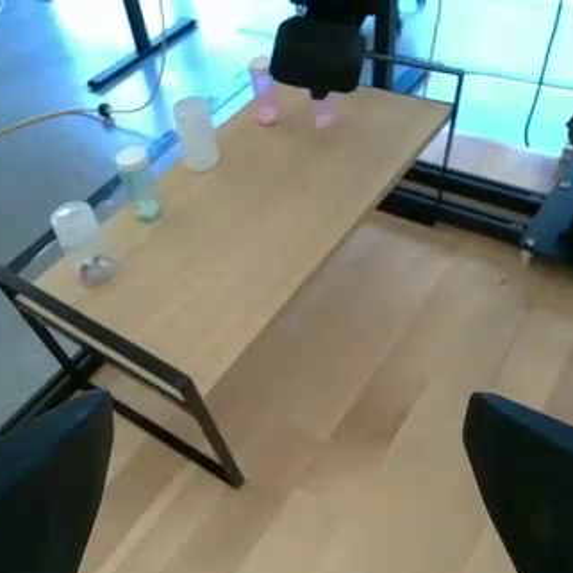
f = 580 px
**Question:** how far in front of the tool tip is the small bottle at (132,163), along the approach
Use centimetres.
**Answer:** around 38.7 cm

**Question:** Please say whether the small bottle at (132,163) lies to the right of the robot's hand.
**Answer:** no

